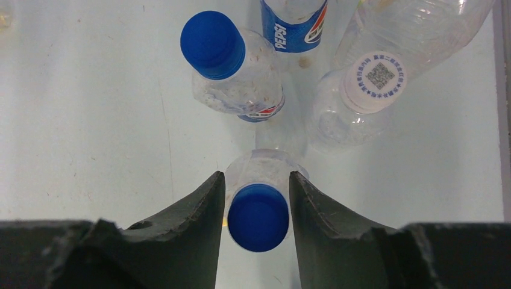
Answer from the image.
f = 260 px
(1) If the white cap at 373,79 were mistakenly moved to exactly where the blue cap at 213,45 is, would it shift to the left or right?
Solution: left
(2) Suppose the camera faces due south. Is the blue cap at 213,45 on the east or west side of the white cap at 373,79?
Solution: east
